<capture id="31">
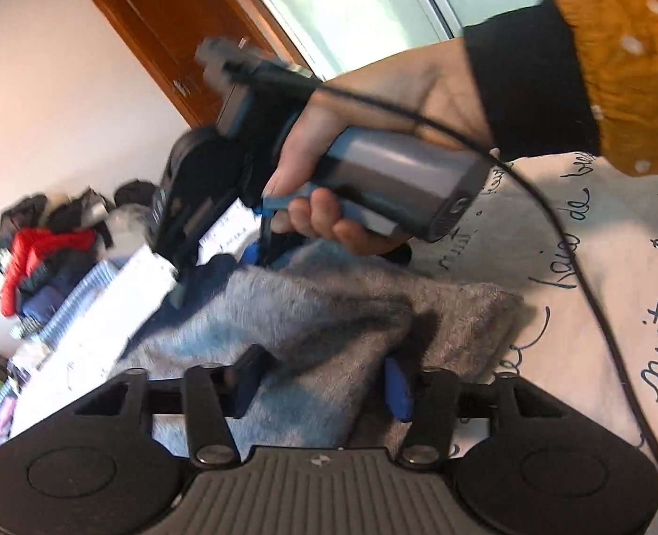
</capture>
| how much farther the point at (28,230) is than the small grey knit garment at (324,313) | 1.16m |
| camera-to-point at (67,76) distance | 1.62m |
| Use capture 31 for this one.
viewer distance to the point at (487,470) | 0.05m |
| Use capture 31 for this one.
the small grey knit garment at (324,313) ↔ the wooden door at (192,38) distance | 2.70m |
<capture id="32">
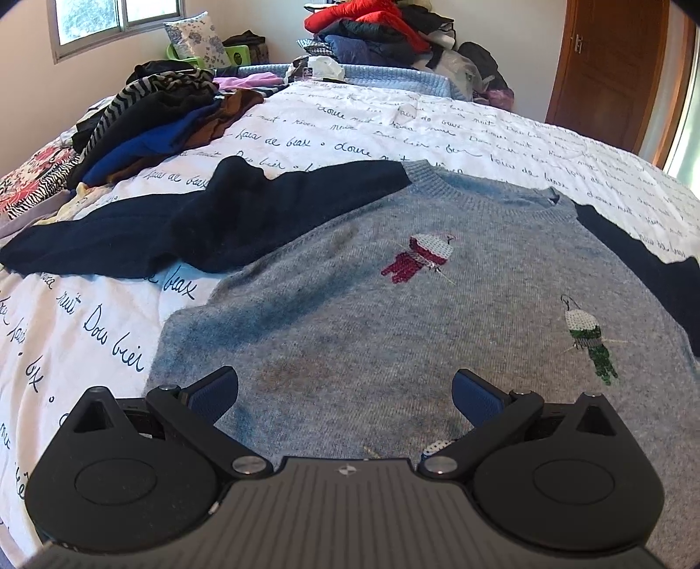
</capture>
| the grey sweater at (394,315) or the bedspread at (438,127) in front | The grey sweater |
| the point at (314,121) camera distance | 0.45m |
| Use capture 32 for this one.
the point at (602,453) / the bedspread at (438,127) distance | 0.51m |
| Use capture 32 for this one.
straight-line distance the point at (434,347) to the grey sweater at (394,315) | 0.03m |
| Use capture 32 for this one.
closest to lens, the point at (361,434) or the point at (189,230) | The point at (361,434) |
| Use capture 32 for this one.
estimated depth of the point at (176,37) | 1.40m |
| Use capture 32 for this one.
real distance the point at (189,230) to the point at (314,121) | 0.31m |
